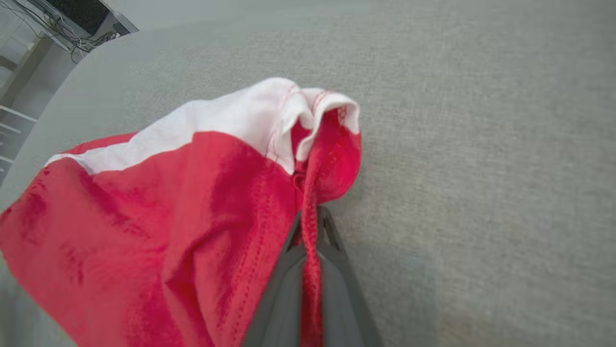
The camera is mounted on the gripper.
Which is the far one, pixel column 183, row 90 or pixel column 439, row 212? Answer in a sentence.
Pixel column 183, row 90 is further.
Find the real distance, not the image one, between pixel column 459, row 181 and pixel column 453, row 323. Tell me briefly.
64 mm or so.
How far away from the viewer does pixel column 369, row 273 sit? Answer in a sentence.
Pixel column 369, row 273 sits about 113 mm away.
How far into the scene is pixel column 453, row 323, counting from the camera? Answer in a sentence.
Its depth is about 96 mm.
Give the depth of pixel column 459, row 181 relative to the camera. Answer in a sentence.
It's 115 mm away.
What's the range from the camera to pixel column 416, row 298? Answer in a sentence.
Pixel column 416, row 298 sits about 103 mm away.
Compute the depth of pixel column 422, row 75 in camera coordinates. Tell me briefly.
Estimated at 149 mm.
